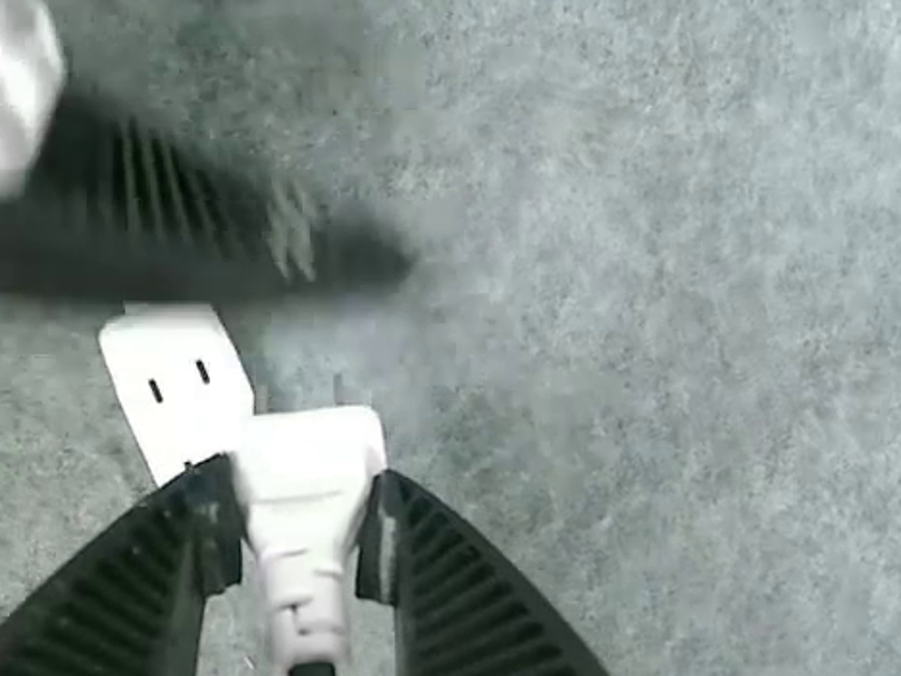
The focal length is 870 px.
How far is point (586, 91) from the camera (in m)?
0.235
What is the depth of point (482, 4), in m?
0.224
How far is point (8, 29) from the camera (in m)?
0.085
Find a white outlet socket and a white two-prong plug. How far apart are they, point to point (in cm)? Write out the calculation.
White outlet socket: at (176, 390), depth ≈ 20.6 cm
White two-prong plug: at (299, 517), depth ≈ 11.9 cm
Difference across the image ≈ 3.7 cm
Depth difference = 20.6 - 11.9 = 8.7 cm
Straight-line distance = √(difference across the image² + depth difference²) = √(3.7² + 8.7²) = 9.5 cm
